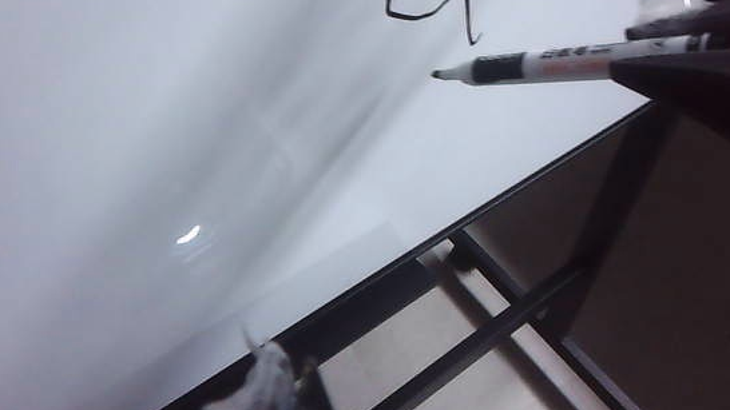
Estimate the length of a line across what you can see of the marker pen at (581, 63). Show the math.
Actual span ≈ 1.4 cm
Edge pixels: (579, 47), (583, 79)
Apparent span = sqrt((583 - 579)^2 + (79 - 47)^2) = 32 px
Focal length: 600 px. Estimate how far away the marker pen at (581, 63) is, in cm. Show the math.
Depth = focal length * actual span / apparent span = 600 * 1.4 / 32 = 26.2 cm
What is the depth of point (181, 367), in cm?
40.4
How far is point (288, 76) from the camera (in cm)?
29.5
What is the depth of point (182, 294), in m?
0.355
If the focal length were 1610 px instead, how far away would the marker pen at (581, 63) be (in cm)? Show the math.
Depth = focal length * actual span / apparent span = 1610 * 1.4 / 32 = 70.4 cm
